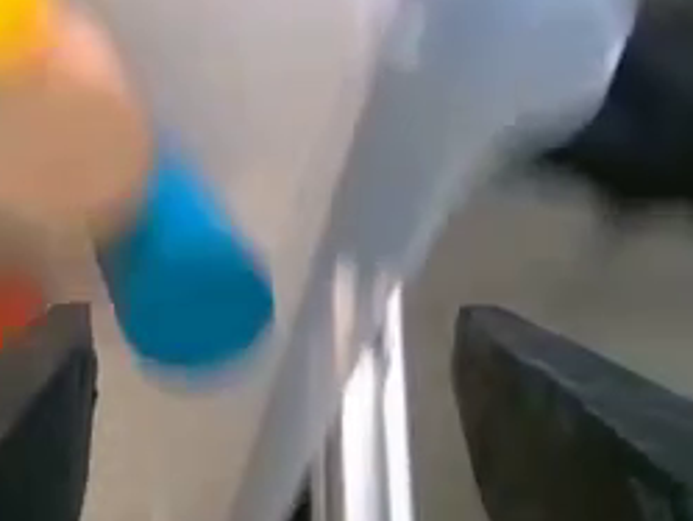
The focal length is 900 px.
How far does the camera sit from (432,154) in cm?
24.1

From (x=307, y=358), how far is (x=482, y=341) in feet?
0.450

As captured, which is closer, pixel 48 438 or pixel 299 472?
pixel 48 438

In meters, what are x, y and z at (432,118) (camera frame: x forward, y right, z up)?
(0.236, 0.021, 0.036)

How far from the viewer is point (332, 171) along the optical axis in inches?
9.19

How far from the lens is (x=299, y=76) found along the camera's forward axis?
8.67 inches

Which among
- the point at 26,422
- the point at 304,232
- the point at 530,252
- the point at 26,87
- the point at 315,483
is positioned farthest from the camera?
the point at 530,252

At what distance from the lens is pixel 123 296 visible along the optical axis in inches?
6.12

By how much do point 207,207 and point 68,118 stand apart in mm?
33

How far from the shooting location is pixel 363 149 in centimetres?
23.4

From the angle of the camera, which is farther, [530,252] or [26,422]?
[530,252]

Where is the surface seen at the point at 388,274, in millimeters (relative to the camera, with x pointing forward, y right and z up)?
(249, 10, -3)

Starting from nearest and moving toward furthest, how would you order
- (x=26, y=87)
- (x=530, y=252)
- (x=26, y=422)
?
(x=26, y=422)
(x=26, y=87)
(x=530, y=252)

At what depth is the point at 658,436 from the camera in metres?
0.077

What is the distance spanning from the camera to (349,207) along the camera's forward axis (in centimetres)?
23.9

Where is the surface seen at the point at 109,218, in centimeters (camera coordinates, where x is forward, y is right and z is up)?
(15.0, -4.0, 0.7)

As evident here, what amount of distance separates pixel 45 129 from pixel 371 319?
114mm

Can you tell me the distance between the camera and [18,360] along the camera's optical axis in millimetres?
83

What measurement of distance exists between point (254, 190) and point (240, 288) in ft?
0.232

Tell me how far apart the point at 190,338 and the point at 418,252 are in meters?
0.102

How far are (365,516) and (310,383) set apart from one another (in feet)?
0.109

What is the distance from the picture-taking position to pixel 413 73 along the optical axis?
0.230 metres
